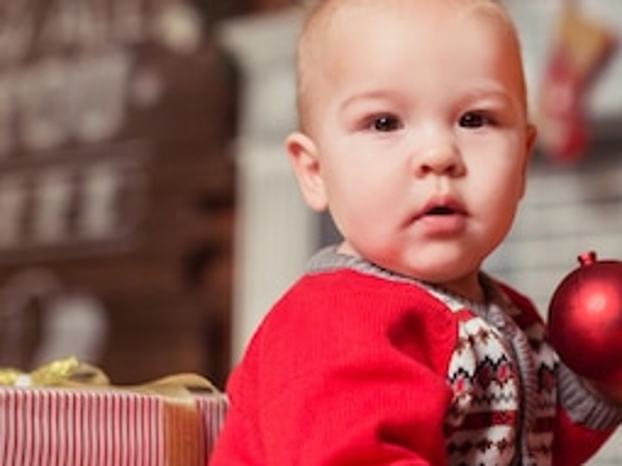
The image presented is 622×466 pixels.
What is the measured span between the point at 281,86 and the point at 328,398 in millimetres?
3230

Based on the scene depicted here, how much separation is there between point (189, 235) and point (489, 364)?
11.6 ft

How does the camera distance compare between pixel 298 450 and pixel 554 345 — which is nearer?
pixel 298 450

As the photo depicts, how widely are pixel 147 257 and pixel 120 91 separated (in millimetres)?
555

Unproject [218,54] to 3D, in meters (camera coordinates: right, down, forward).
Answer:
(-0.27, -0.52, 4.41)

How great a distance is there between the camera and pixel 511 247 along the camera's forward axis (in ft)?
12.1

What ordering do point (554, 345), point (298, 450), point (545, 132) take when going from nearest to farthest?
point (298, 450) < point (554, 345) < point (545, 132)

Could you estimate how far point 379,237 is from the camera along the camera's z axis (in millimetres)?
994

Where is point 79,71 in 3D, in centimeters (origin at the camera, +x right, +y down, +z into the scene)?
(-75, -52, 493)

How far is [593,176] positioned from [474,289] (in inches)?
102

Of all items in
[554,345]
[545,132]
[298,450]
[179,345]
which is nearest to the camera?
[298,450]

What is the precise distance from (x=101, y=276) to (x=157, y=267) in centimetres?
25

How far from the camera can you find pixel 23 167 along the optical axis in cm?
509

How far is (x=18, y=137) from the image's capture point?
5135mm

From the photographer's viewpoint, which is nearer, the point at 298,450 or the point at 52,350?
the point at 298,450

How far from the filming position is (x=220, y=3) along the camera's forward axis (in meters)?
4.49

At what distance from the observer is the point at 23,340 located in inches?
197

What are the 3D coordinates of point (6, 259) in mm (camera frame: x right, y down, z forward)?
(-1013, 89, 5100)

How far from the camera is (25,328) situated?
5.00 metres

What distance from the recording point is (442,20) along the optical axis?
991 mm

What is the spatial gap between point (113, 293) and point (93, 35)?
0.85 m

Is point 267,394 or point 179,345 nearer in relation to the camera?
point 267,394

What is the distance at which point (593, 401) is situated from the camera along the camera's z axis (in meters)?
1.10
